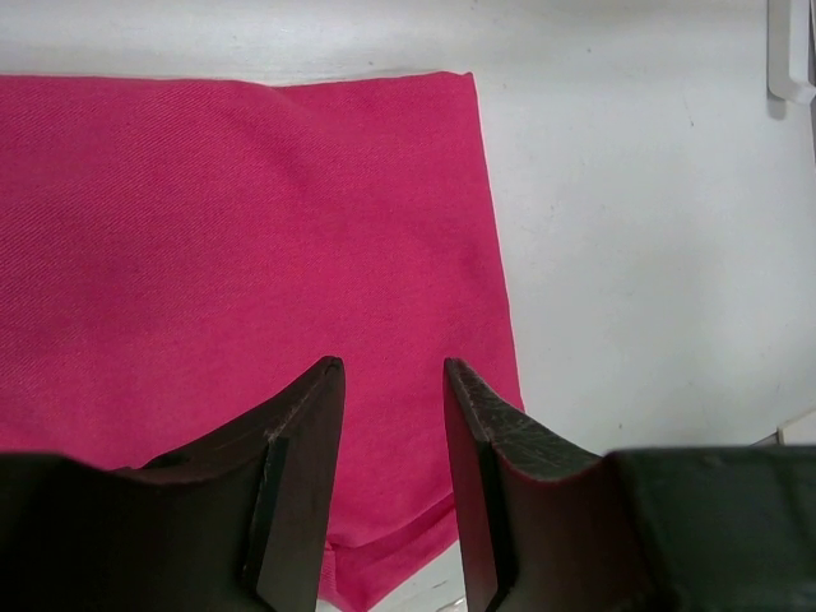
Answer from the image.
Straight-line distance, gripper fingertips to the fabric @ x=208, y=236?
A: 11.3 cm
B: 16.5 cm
B
